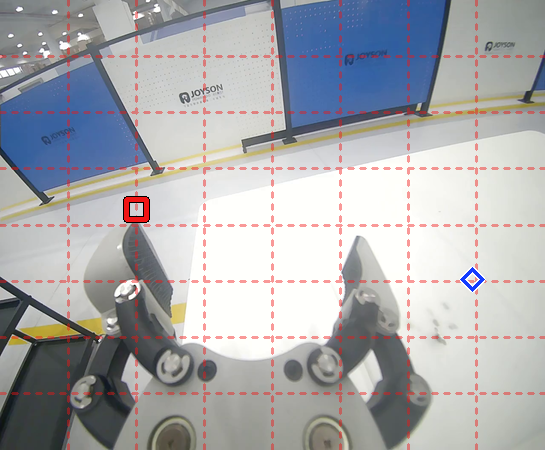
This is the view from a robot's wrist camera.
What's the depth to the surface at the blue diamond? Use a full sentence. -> As far as I can tell, the surface at the blue diamond is 256 mm from the camera.
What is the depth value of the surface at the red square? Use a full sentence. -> Measured from the camera, the surface at the red square is 1751 mm away.
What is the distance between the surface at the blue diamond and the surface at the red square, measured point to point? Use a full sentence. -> The surface at the red square lies at a distance from the surface at the blue diamond of about 2028 mm.
